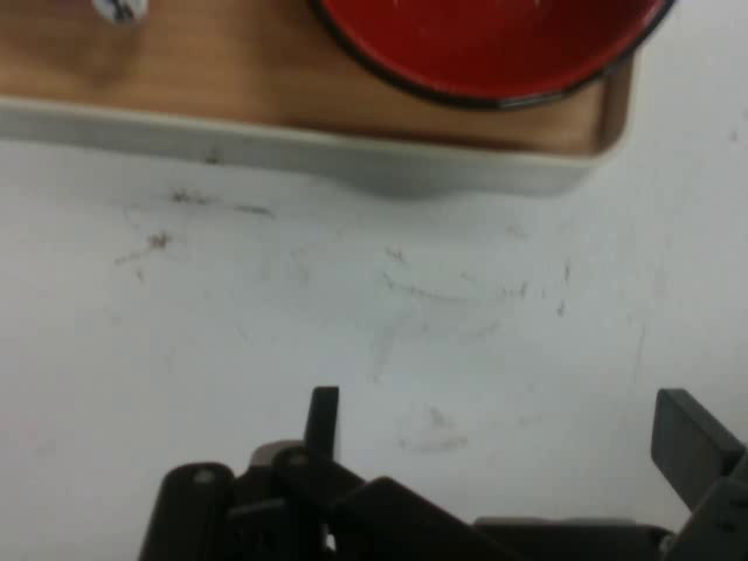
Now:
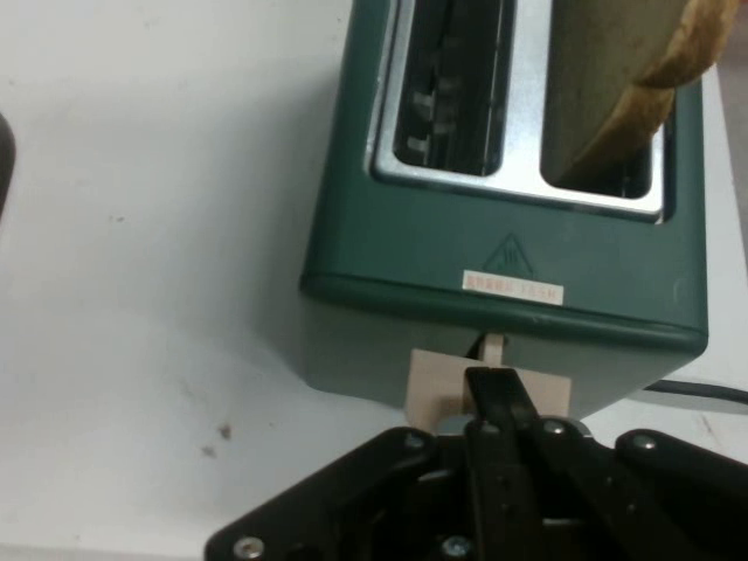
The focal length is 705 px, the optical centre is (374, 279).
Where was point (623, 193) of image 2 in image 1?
out of view
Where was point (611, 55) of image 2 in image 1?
out of view
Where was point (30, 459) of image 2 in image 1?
out of view
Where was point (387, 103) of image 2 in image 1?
out of view
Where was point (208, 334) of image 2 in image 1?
out of view
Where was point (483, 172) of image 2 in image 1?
out of view
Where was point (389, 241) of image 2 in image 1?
out of view
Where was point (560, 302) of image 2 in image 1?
out of view
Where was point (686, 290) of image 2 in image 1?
out of view
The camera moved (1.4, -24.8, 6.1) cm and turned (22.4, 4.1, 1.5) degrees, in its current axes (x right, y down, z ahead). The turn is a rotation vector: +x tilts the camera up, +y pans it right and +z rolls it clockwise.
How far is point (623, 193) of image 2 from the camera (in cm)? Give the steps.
In image 1: out of view, so can't triangulate
Depth by eye ≈ 23.4 cm
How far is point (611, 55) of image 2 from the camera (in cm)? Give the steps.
In image 1: out of view, so can't triangulate
Depth by eye ≈ 23.4 cm
